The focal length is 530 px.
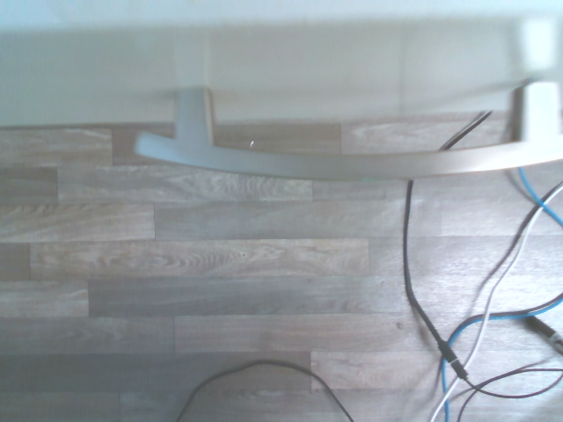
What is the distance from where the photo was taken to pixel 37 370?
941 millimetres

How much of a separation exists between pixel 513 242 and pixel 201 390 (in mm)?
591

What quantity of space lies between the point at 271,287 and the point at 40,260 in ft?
1.319

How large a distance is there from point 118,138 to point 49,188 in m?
0.147

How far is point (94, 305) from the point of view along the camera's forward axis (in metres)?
0.933

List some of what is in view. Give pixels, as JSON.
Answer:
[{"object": "handle", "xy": [352, 160]}]

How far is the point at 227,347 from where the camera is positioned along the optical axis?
0.928m

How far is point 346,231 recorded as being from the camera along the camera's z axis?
0.914 metres

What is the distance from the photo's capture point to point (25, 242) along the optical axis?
93.2 centimetres

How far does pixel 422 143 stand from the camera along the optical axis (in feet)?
2.977

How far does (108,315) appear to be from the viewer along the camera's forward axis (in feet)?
3.060

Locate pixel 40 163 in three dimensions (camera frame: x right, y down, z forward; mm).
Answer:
(-417, -75, 926)

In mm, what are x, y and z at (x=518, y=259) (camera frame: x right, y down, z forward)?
(397, 90, 906)

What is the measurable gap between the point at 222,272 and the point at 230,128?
0.248 meters

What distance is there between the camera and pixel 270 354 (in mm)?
926
